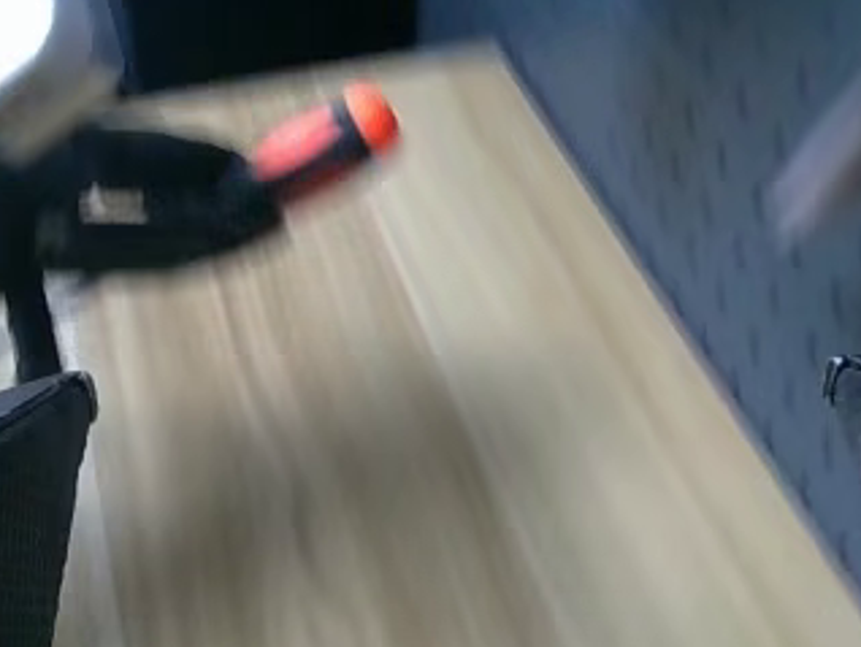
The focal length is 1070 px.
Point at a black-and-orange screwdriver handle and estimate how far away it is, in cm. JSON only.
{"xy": [312, 150], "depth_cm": 31.8}
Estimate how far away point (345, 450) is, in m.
0.387
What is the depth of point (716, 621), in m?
0.341
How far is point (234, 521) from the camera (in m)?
0.366
